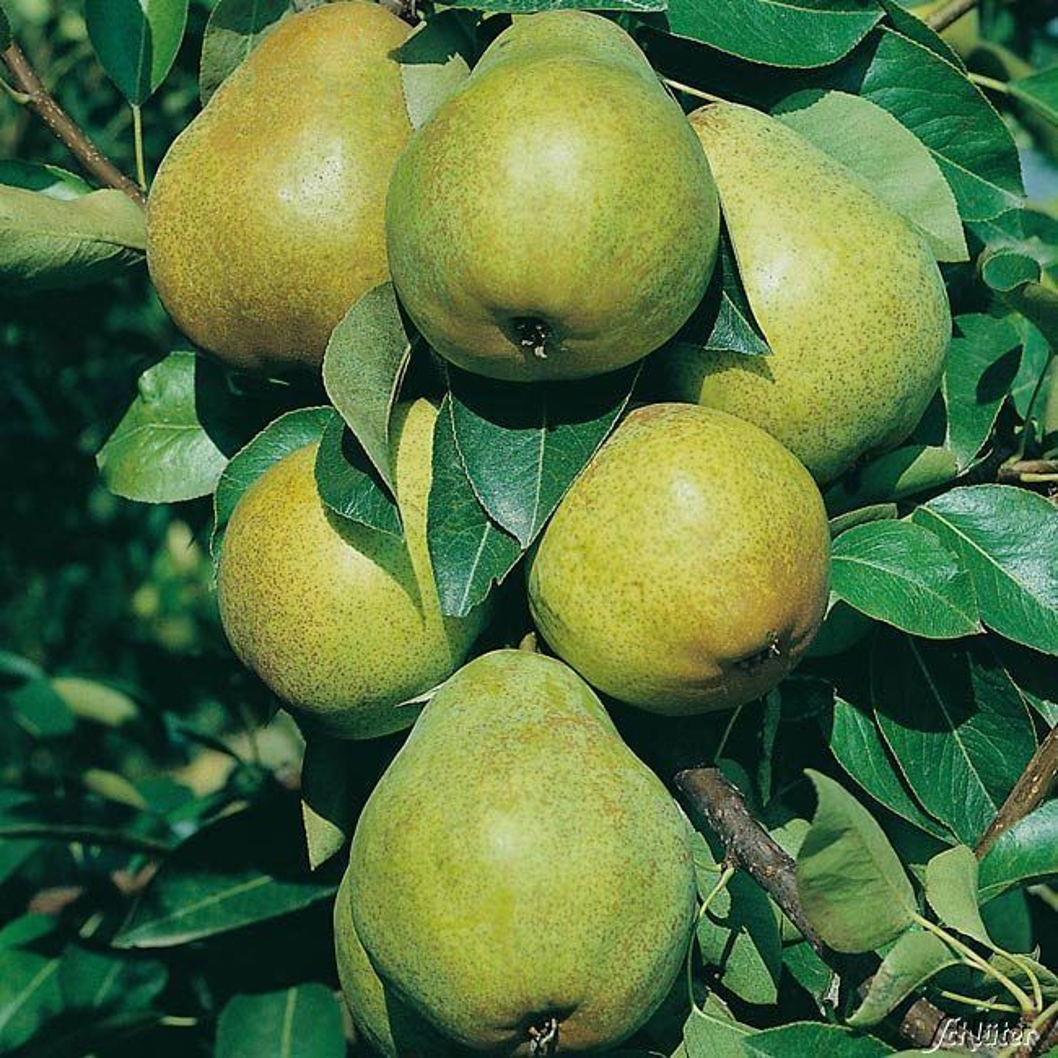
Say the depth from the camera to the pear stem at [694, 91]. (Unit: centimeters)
about 54.2 cm
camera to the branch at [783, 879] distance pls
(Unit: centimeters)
about 46.3 cm
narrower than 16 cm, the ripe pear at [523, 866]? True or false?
true
